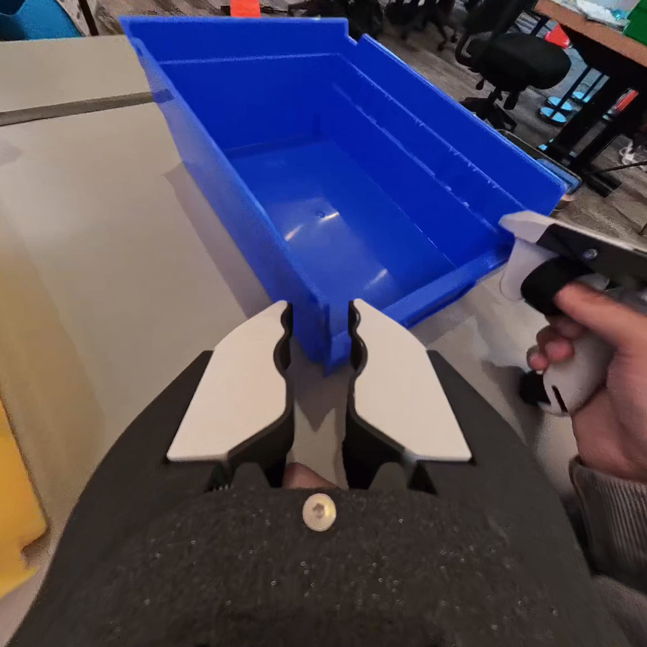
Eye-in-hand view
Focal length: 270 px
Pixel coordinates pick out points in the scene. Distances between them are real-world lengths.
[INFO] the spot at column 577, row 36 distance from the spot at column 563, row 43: 133 inches
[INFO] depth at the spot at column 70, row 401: 7 inches
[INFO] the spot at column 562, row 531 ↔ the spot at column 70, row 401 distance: 9 inches
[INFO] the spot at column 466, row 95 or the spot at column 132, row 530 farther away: the spot at column 466, row 95
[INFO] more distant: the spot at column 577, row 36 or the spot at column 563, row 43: the spot at column 563, row 43
